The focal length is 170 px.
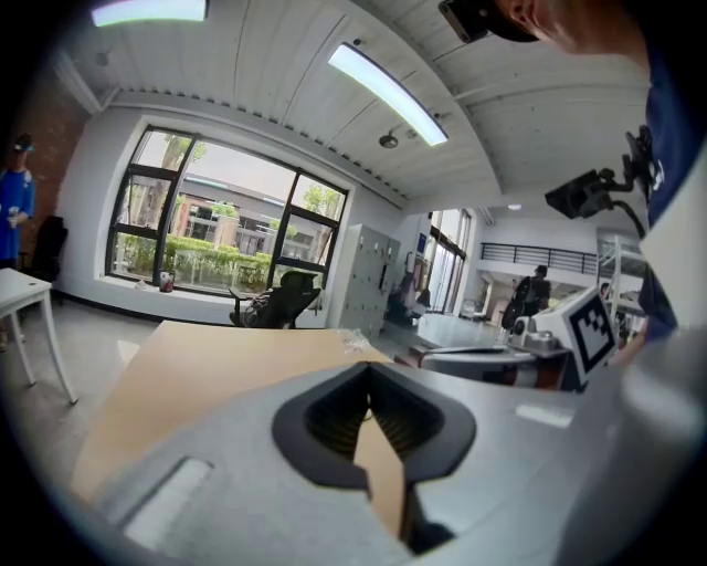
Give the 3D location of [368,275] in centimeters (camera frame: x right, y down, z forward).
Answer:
(11.6, -5.4, 249.8)

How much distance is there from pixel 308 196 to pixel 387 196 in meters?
1.398

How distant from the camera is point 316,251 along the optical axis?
2751mm

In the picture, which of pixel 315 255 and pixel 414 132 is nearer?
pixel 414 132

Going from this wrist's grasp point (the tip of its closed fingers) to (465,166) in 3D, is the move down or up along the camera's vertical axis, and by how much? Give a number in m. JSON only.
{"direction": "up", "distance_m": 1.555}

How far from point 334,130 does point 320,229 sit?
59.34 inches

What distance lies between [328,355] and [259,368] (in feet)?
0.975

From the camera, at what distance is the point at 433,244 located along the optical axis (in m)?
4.415

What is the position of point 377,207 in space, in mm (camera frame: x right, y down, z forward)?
(305, -1338, 2916)

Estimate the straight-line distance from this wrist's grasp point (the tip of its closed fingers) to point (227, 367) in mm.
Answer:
576

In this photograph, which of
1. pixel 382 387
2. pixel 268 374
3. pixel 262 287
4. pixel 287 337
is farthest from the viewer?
pixel 262 287

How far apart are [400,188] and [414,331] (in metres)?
2.715

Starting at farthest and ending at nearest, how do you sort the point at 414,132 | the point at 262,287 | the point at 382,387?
the point at 262,287 → the point at 414,132 → the point at 382,387

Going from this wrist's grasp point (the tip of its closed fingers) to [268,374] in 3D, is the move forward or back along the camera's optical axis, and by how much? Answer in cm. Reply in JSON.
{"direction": "forward", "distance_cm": 34.6}

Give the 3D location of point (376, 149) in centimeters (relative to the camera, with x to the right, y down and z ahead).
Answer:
(21.0, -178.4, 193.1)

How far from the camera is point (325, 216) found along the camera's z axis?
106.57 inches

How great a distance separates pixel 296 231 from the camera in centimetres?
248.6

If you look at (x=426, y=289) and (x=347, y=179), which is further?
(x=426, y=289)

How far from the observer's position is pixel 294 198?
92.37 inches

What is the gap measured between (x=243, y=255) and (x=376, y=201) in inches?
95.00

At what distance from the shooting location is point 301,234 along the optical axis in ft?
8.332

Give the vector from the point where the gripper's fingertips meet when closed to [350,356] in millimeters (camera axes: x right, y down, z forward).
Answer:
(-54, 299, 601)

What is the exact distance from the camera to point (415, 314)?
142.18 inches

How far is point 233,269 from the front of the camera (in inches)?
82.51

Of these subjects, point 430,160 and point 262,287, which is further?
point 262,287

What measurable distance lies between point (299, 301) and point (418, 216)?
3.398 meters

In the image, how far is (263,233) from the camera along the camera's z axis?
88.41 inches
